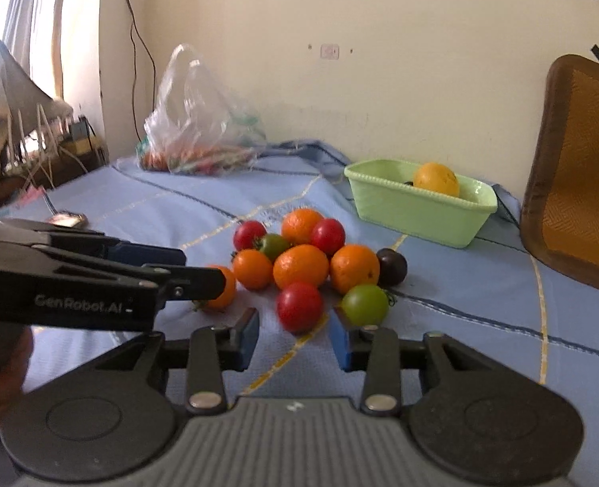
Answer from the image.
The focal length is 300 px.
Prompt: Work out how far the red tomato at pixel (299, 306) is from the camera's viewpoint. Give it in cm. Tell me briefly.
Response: The range from the camera to the red tomato at pixel (299, 306) is 17.0 centimetres.

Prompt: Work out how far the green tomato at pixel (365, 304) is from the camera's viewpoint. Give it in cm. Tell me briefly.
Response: The range from the camera to the green tomato at pixel (365, 304) is 17.0 centimetres.

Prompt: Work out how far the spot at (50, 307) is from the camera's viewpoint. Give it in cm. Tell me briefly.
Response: The range from the camera to the spot at (50, 307) is 7.3 centimetres.

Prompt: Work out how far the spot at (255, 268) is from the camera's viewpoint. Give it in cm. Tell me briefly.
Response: The range from the camera to the spot at (255, 268) is 20.8 centimetres.

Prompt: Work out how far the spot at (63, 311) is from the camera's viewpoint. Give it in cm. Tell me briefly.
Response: The range from the camera to the spot at (63, 311) is 7.7 centimetres.

